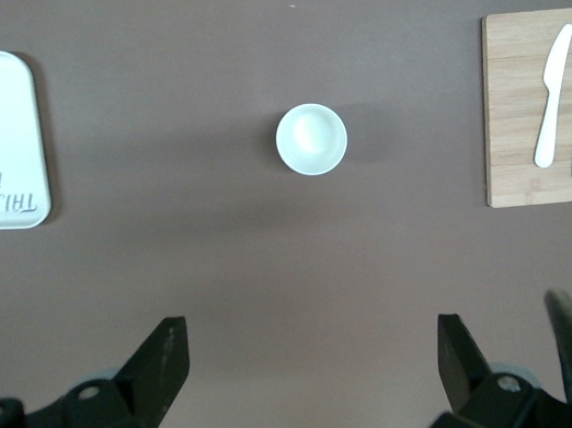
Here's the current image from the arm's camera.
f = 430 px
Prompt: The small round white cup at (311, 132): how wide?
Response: 7.6 cm

